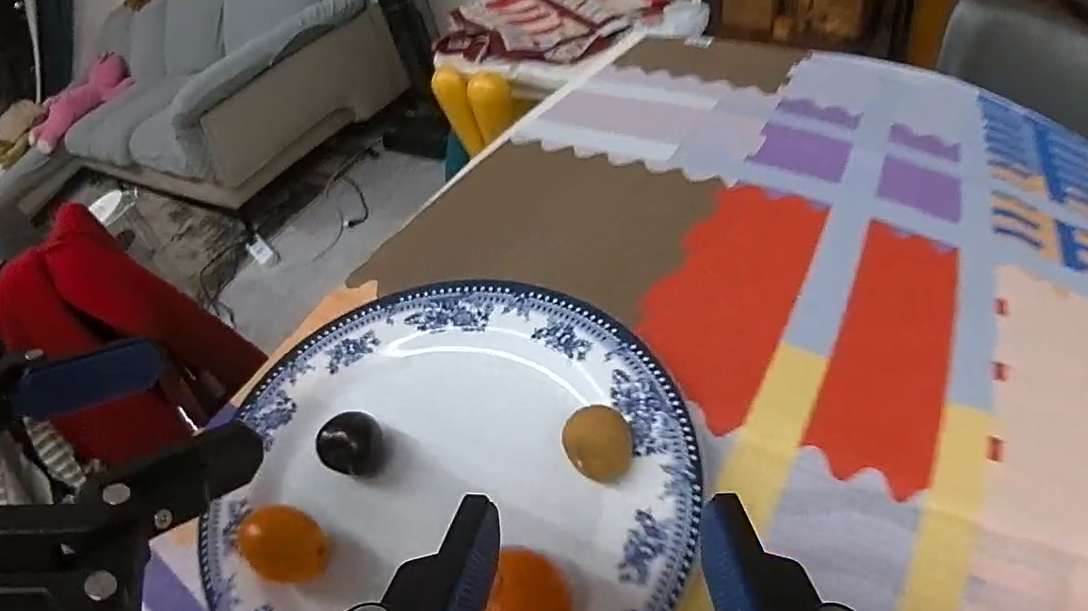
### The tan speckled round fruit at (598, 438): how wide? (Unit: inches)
1.2

